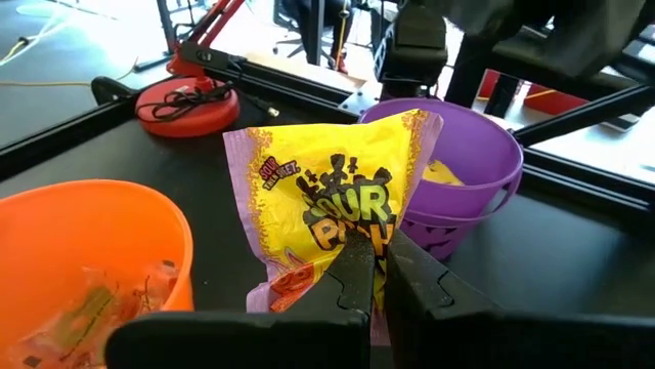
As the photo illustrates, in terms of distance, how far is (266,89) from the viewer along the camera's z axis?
1.853 ft

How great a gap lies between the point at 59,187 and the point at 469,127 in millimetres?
353

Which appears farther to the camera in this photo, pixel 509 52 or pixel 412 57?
pixel 509 52

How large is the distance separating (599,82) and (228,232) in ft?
2.29

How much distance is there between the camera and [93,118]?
46.4 centimetres

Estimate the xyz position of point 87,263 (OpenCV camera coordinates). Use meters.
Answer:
(-0.177, 0.055, 0.239)

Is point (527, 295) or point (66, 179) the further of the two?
point (66, 179)

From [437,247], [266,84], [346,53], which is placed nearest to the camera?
[437,247]

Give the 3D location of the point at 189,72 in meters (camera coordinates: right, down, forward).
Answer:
(-0.204, -0.167, 0.477)

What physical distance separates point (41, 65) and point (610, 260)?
3.44 metres

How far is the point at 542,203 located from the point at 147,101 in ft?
1.84

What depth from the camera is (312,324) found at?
0.113 ft

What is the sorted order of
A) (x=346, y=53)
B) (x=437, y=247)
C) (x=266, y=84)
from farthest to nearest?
(x=346, y=53)
(x=266, y=84)
(x=437, y=247)

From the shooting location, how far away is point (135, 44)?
9.577 ft

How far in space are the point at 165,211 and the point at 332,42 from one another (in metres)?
2.56

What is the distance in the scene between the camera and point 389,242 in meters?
0.09

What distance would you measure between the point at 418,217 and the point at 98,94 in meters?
0.53

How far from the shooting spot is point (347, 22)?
7.770ft

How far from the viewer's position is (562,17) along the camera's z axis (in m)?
0.16

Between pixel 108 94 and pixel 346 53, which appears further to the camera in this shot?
pixel 346 53

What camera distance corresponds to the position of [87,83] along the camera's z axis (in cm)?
234.0

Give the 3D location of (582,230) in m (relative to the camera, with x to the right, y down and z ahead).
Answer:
(0.300, 0.050, 0.390)

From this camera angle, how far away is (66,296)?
0.23 meters
